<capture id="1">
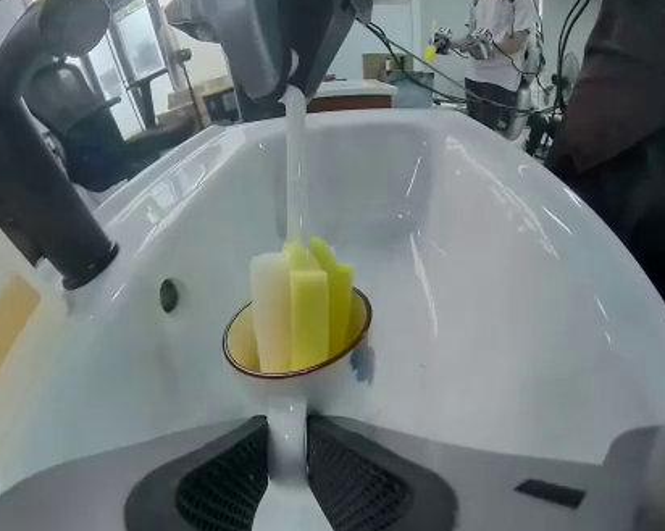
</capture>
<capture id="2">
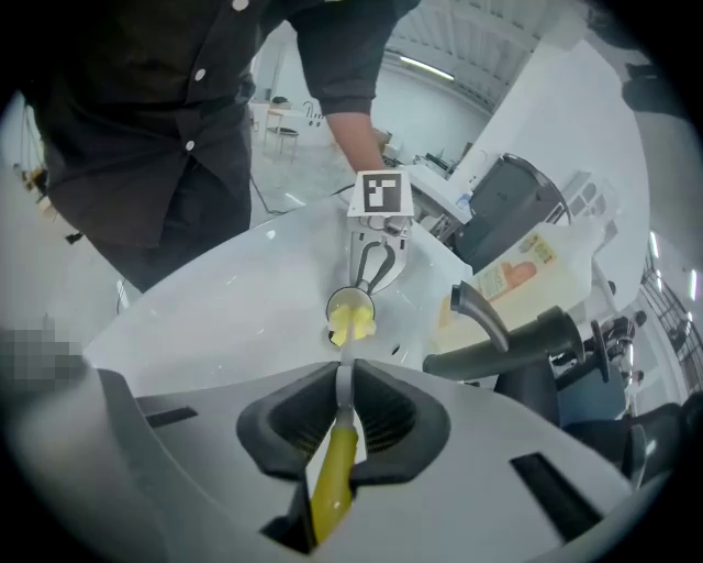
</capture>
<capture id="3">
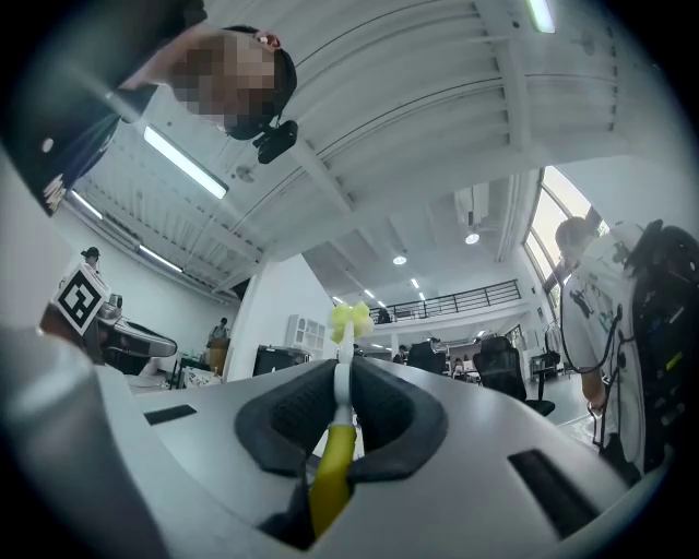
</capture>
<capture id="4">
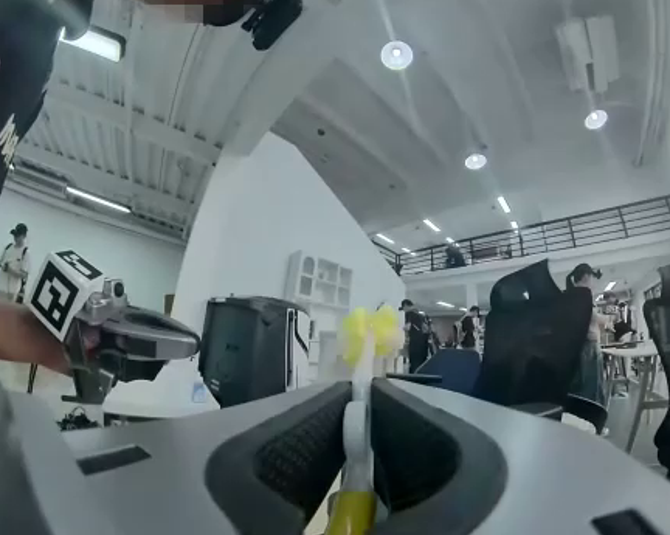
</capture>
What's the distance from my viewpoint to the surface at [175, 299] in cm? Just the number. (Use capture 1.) 14.5
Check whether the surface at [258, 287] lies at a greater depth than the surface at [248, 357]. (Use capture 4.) Yes.
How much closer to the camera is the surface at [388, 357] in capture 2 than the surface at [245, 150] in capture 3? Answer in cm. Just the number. 100.3
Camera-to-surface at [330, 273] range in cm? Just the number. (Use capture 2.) 37.6
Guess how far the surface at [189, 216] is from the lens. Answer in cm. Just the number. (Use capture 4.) 367.4
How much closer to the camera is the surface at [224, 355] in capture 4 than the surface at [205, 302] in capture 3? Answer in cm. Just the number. 241.1
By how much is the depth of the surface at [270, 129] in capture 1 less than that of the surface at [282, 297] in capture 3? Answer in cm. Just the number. 312.0
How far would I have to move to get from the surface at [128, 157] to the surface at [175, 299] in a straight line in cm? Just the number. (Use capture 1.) 108.8
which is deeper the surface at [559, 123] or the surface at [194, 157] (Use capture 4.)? surface at [559, 123]
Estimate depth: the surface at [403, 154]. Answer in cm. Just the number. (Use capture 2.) 376.7
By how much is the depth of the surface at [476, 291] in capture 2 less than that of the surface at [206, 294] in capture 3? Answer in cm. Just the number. 376.0
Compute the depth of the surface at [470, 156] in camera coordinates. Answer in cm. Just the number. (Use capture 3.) 115.1
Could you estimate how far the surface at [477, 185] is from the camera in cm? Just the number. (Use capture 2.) 122.2
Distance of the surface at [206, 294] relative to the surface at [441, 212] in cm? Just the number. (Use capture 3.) 746.1
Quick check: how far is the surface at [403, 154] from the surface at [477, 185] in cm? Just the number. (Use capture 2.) 358.2
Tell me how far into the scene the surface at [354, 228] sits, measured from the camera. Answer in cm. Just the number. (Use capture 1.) 34.5
